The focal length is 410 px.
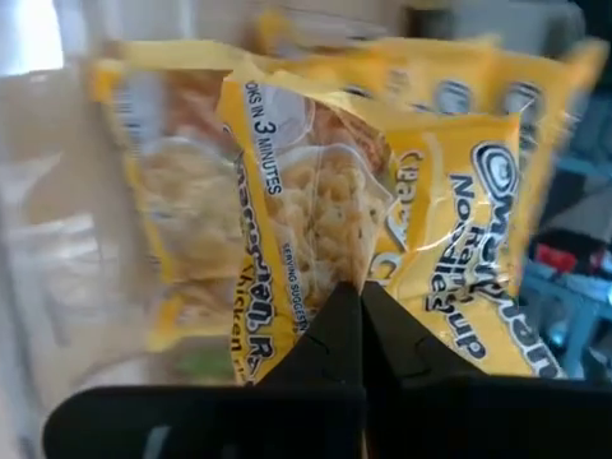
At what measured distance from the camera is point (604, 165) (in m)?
2.22

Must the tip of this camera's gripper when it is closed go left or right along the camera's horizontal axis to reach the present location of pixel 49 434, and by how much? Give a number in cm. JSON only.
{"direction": "left", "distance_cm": 3.3}

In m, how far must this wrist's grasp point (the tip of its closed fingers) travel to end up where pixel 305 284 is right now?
0.01

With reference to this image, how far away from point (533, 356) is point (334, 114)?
0.10 meters

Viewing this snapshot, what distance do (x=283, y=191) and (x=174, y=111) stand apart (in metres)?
0.09

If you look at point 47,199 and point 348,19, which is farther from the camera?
point 348,19

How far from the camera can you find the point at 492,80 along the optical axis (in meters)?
0.20

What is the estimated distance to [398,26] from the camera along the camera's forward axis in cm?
27.0

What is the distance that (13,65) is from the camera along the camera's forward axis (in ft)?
0.48

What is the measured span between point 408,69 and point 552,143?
0.08m

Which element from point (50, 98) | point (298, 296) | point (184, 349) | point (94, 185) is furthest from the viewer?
point (184, 349)

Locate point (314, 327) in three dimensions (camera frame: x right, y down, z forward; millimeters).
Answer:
(2, 19, 78)

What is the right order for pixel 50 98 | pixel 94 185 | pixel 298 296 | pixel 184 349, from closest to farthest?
pixel 298 296 < pixel 50 98 < pixel 94 185 < pixel 184 349

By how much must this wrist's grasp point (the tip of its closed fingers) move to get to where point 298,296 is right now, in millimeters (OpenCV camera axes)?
(-13, -1, 3)

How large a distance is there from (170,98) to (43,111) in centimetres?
4.8

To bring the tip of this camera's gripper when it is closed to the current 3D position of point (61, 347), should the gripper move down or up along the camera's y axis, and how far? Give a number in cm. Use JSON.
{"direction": "down", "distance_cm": 3.7}

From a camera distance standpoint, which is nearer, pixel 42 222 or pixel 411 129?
pixel 411 129

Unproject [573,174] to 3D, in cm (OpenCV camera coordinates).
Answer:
(161.0, -33.4, 246.2)

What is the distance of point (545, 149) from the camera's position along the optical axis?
20.3cm

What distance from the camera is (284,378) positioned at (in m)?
0.06

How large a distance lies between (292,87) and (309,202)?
0.03 m

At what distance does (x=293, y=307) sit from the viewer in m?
0.11

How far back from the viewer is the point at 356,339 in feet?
0.24

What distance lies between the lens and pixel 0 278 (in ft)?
0.55

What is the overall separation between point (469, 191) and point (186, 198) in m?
0.13

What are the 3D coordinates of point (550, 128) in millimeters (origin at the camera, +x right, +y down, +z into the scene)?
(119, -50, 200)

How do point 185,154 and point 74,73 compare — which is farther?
point 185,154
